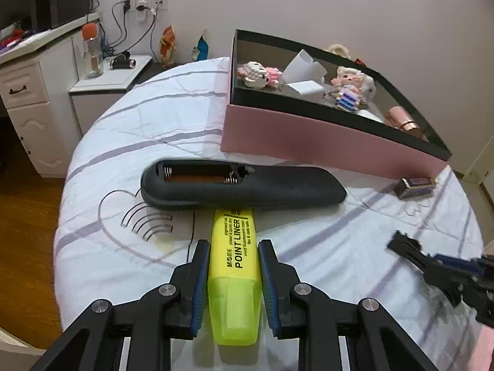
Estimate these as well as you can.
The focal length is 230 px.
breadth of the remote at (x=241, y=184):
2.9 centimetres
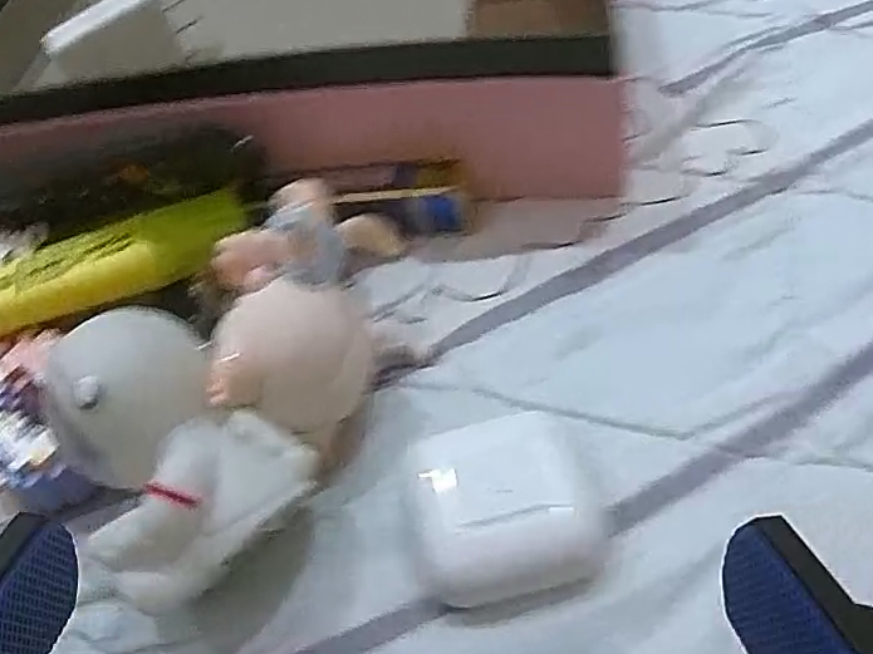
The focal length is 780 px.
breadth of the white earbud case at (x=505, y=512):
4.1 centimetres
